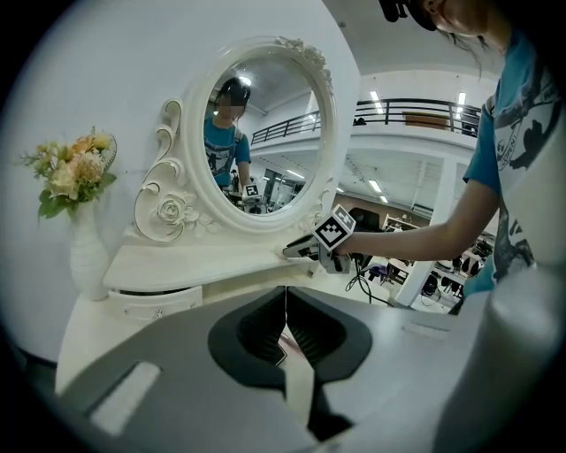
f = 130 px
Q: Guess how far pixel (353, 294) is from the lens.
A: 444 mm.
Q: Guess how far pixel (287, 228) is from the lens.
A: 502 mm.
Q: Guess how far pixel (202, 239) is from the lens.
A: 313 mm.
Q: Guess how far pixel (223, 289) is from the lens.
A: 316 mm.
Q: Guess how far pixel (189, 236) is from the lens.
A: 290 mm.
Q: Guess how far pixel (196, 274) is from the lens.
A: 223 mm.
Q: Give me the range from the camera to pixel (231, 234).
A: 366 mm.
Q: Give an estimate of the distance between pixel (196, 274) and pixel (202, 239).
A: 116 mm.
